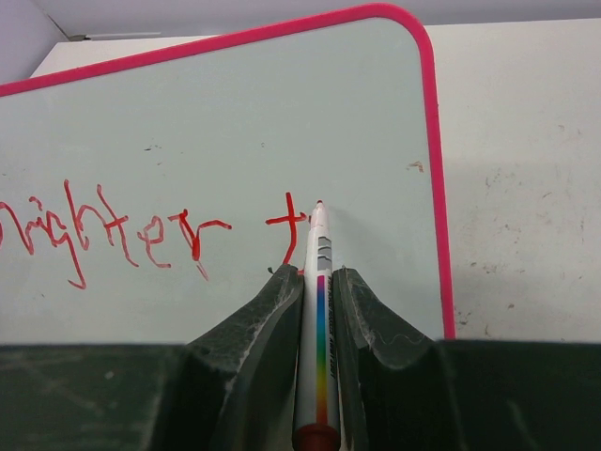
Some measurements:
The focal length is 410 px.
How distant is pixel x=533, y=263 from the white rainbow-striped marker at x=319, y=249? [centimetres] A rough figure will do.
I get 26 centimetres.
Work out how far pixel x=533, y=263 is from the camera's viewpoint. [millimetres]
It's roughly 326 millimetres from the lens.
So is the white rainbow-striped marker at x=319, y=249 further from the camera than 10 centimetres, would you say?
Yes.
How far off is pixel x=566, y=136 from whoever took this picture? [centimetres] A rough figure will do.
37 centimetres or so.
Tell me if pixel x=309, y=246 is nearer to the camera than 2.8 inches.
No.
